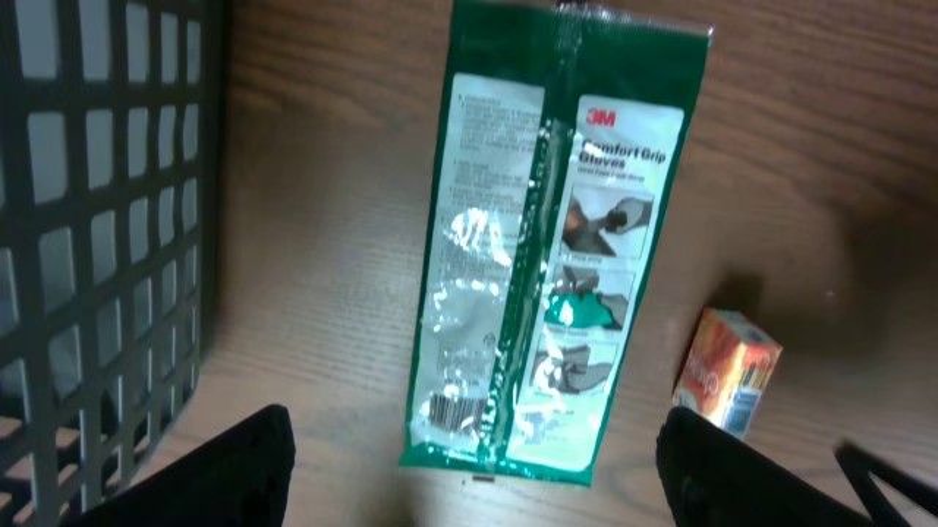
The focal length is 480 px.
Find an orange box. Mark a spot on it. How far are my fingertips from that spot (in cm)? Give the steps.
Where the fingertips would meet: pixel (467, 432), depth ≈ 9.5 cm
Orange box: pixel (735, 353), depth ≈ 26.1 cm
Ahead = object depth − fingertip depth = 26.1 − 9.5 = 16.6 cm
Right of the fingertips ≈ 14.6 cm
Down from the fingertips ≈ 1.6 cm
Total distance = √(ahead² + right² + down²) = √(16.6² + 14.6² + 1.6²) = 22.2 cm
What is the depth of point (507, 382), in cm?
30.9
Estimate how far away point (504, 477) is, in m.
0.354
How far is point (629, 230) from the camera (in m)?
0.278
